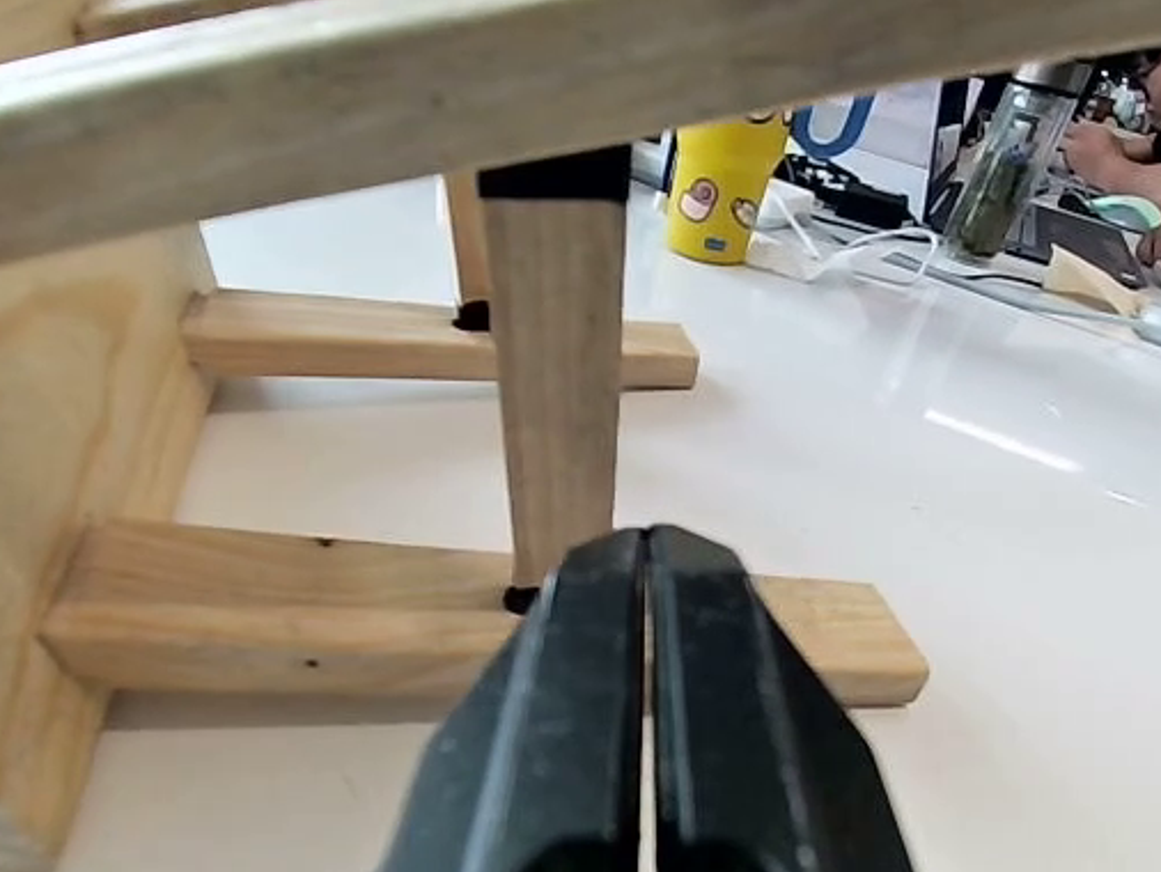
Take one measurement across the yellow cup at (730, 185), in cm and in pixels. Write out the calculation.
Physical size ≈ 7.0 cm
Edge pixels: (672, 178), (763, 190)
Size in pixels = √((763 − 672)² + (190 − 178)²) = 92 px
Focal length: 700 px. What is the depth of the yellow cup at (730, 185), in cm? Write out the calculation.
Depth = focal length × physical size ÷ size in pixels = 700 × 7.0 ÷ 92 = 53.3 cm
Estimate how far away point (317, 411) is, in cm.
27.9
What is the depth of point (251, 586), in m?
0.16
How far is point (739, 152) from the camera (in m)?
0.50
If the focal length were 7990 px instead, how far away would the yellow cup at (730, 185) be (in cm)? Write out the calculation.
Depth = focal length × physical size ÷ size in pixels = 7990 × 7.0 ÷ 92 = 607.9 cm
